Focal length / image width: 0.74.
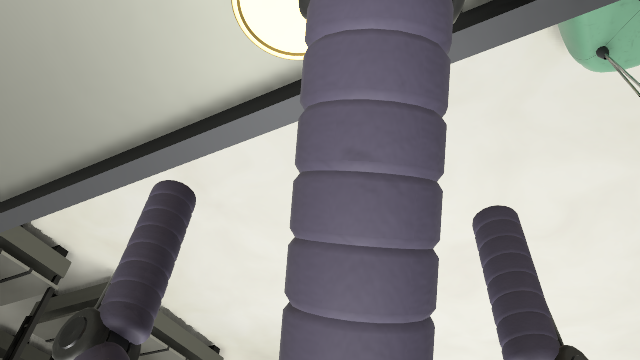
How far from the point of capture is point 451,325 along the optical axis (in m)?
2.651

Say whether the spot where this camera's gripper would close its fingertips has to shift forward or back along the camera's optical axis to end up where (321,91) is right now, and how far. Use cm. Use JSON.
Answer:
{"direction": "back", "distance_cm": 8.9}

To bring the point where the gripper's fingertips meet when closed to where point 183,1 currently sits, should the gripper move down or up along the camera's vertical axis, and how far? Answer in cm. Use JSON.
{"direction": "up", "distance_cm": 16.1}

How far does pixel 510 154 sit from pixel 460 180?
20.9 centimetres

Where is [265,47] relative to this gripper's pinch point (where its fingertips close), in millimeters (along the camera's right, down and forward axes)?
(-54, -104, 292)

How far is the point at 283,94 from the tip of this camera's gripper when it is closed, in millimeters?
395

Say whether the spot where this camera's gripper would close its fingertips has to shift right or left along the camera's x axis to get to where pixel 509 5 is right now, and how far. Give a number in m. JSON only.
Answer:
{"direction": "right", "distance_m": 0.163}

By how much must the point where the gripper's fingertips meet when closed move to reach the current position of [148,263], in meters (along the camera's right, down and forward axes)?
(-0.051, 0.035, -0.005)

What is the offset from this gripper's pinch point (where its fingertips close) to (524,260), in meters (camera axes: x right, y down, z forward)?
(0.050, 0.035, 0.001)

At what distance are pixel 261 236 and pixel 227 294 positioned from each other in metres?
0.565

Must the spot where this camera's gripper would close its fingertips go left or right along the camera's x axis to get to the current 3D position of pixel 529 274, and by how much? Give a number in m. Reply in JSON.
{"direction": "right", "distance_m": 0.050}

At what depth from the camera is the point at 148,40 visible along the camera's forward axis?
49.8 cm

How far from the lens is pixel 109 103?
0.560m

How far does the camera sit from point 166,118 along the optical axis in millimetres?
570

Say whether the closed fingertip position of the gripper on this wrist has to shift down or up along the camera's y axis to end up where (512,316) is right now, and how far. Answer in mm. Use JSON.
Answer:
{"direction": "down", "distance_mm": 47}

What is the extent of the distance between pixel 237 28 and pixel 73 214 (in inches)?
78.35

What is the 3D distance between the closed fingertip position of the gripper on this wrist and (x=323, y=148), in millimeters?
91

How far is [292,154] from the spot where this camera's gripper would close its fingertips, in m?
1.693

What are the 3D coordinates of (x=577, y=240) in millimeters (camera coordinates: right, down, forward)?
(1115, 262, 2072)

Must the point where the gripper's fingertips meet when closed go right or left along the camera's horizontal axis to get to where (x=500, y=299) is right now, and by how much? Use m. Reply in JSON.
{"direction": "right", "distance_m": 0.041}
